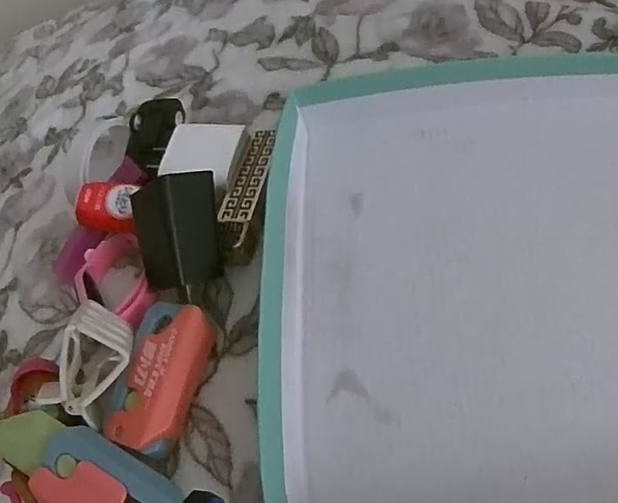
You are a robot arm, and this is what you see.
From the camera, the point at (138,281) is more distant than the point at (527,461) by 9 centimetres.
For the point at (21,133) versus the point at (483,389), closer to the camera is the point at (483,389).
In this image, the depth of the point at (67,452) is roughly 19 centimetres.
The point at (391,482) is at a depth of 18 centimetres.
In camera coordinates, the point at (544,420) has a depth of 18 centimetres.
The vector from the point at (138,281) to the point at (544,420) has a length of 20 centimetres.
